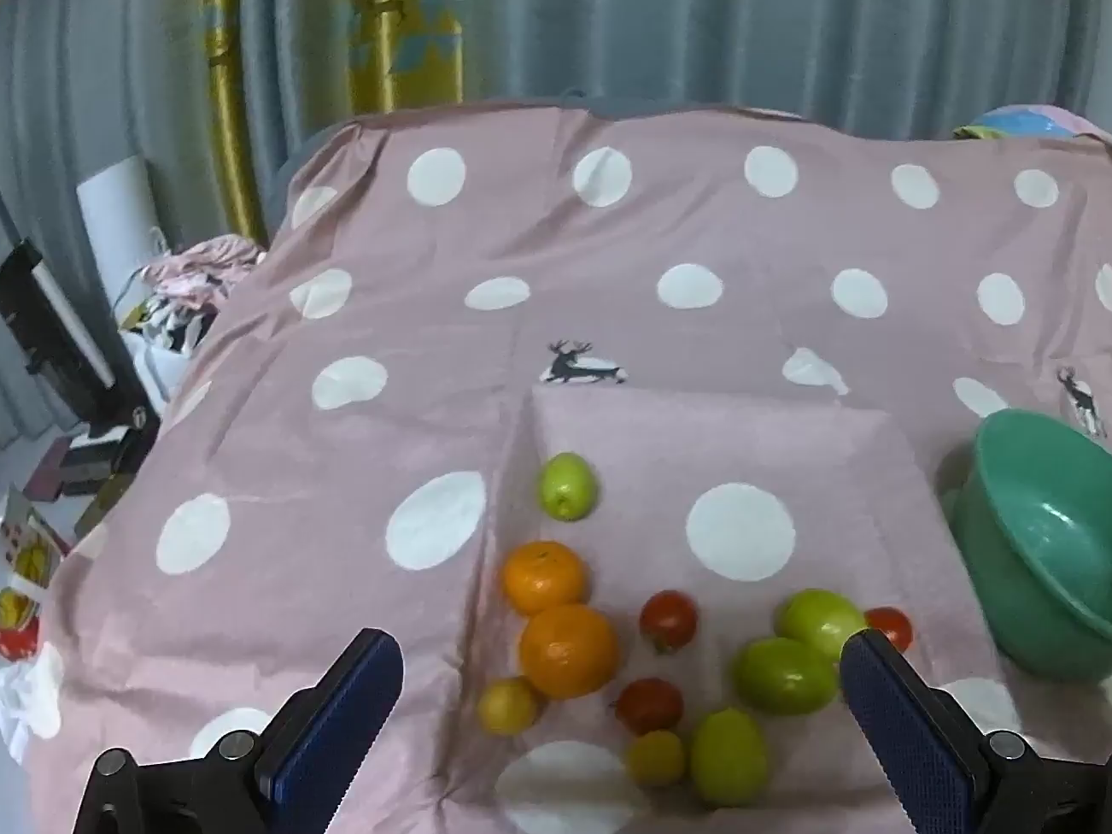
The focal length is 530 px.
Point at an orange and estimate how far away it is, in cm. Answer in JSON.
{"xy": [568, 645], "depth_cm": 22.4}
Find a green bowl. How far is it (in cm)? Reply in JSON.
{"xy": [1071, 553], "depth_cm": 30.1}
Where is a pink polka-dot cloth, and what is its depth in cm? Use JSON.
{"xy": [772, 325], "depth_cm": 49.4}
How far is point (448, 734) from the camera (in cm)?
20.2
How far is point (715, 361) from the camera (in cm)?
44.5
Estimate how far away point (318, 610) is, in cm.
25.7
